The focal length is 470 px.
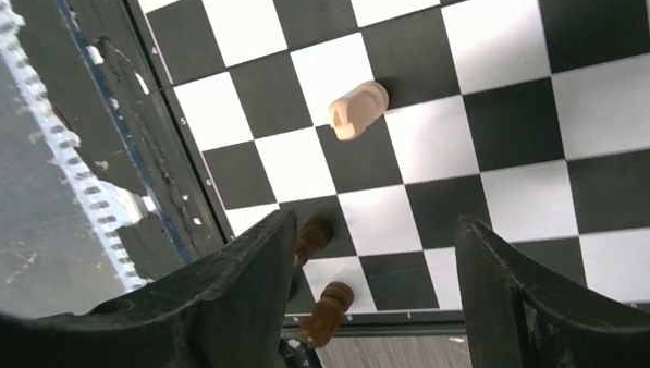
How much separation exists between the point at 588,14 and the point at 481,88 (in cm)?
4.7

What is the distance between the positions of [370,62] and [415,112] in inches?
1.13

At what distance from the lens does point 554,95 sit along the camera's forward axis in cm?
17.4

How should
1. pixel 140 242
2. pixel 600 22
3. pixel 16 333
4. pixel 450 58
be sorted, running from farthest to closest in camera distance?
pixel 140 242, pixel 450 58, pixel 600 22, pixel 16 333

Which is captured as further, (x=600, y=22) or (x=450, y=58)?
(x=450, y=58)

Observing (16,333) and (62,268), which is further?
(62,268)

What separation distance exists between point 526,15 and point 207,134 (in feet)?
0.541

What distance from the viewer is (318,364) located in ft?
1.059

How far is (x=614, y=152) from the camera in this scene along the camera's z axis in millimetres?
173

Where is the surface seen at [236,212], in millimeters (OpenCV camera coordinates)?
(-47, 16, 267)

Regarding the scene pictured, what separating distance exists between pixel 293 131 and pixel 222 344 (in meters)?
0.153

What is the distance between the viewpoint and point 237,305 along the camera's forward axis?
94 millimetres

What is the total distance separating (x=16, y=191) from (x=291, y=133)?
245 mm

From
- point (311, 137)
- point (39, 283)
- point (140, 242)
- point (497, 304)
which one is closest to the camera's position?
point (497, 304)

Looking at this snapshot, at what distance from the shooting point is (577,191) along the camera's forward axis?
0.184m

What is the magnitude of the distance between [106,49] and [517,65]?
23.2 centimetres

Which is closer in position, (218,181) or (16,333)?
(16,333)

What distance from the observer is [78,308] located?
1.289ft

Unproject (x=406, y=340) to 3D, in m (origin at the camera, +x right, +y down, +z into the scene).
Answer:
(0.049, 0.093, 0.279)

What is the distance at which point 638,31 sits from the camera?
15.4 cm

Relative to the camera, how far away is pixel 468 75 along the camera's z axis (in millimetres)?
185

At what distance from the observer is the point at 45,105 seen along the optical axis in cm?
31.8

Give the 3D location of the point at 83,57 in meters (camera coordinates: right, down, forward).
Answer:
(-0.139, -0.074, 0.289)
